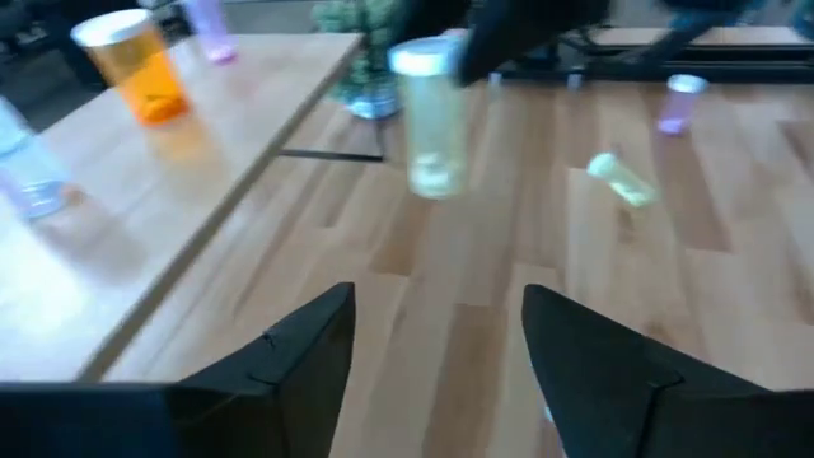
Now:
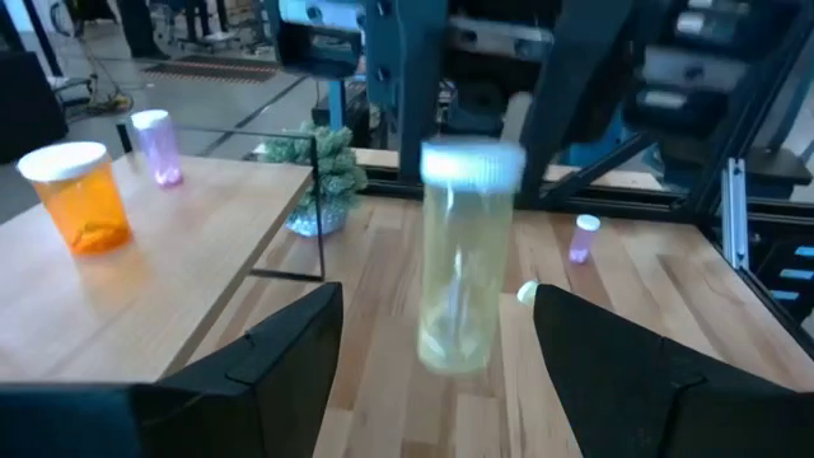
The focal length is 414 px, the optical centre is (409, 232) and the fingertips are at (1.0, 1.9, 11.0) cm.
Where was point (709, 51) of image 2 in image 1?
out of view
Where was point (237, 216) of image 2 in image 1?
[283, 87]
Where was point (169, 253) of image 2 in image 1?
[223, 122]
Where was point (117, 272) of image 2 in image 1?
[177, 138]
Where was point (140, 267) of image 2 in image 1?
[198, 134]
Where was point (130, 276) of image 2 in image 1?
[189, 141]
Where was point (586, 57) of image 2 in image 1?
out of view
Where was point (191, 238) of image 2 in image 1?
[242, 108]
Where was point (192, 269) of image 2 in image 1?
[242, 134]
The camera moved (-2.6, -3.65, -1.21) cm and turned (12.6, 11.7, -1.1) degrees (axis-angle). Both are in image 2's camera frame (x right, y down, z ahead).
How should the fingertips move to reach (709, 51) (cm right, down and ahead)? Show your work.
In image 1: out of view, so can't triangulate
Estimated depth ≈ 12.8 cm
Right of the camera ≈ 9.4 cm
Down from the camera ≈ -5.7 cm
From the fingertips = (right, down, depth) − fingertips = (9.4, -5.7, 12.8) − (1.0, 1.9, 11.0) = (8.4, -7.6, 1.8) cm
Would closing now pinch that exact spot? no
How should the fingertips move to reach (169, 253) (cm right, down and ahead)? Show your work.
In image 1: (223, 122)
Lens distortion: small
Without the rotation = (223, 122) rotated by (-12.6, -11.7, 1.1) degrees = (120, 204)
Parallax in x = 120 − 169 = -49 px
Pixels from centre = 120 − 409 = -289 px
Depth = (focal length × move right − pixels from centre × move ahead) ÷ parallax = (414 × (-2.6) − (-289) × (-1.21)) ÷ (-49) = (-1076.4 − 349.69) ÷ (-49) = -1426.09 ÷ (-49) = 29.1 cm
Right of the camera ≈ -17.0 cm
Down from the camera ≈ 1.5 cm
From the fingertips = (right, down, depth) − fingertips = (-17.0, 1.5, 29.1) − (1.0, 1.9, 11.0) = (-18.0, -0.4, 18.1) cm
Would closing now pinch that exact spot? no
